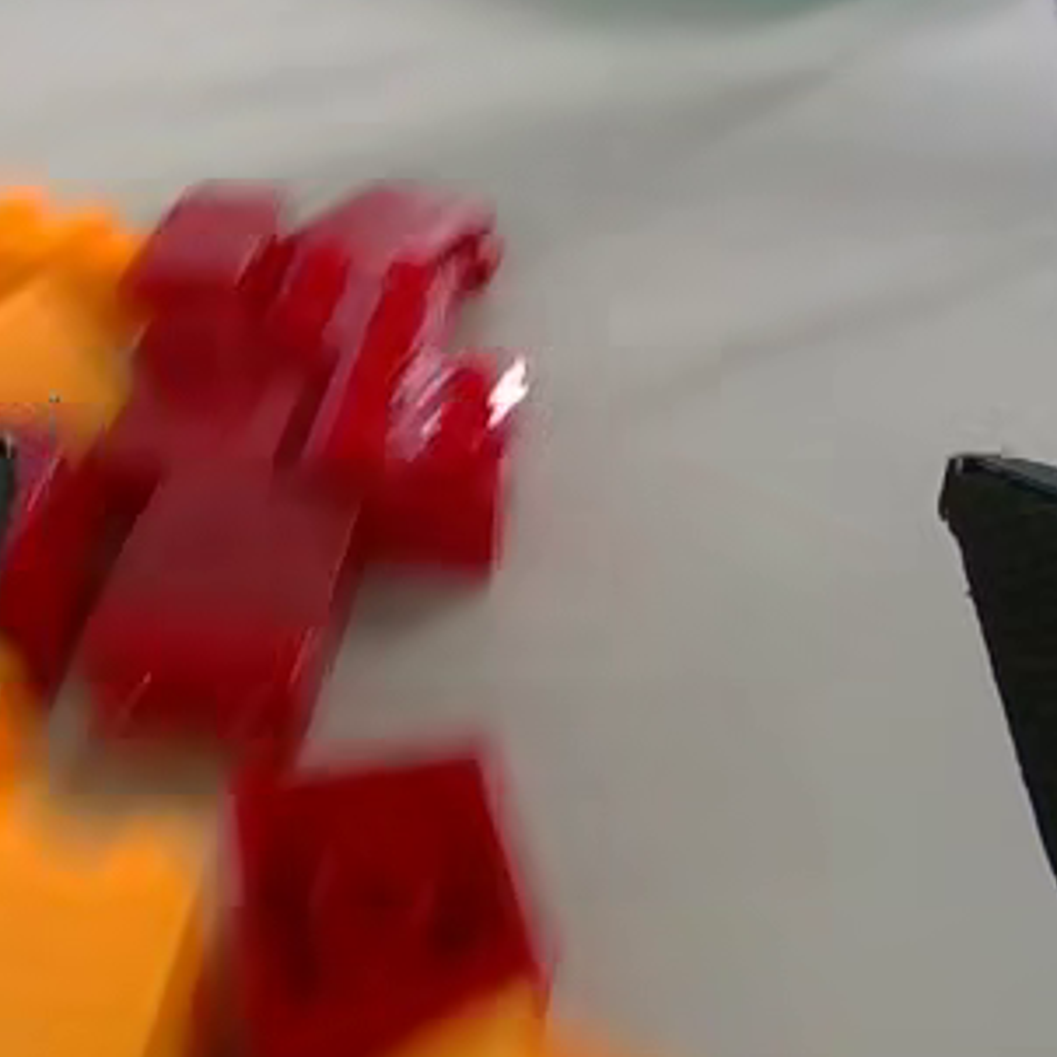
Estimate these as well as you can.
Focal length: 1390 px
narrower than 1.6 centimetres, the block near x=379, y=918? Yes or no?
No.
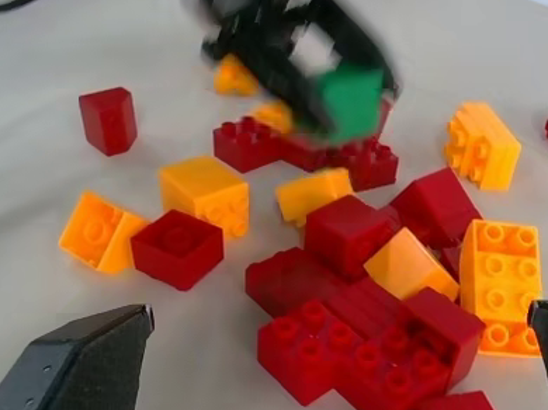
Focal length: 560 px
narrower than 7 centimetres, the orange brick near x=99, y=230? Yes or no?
Yes.
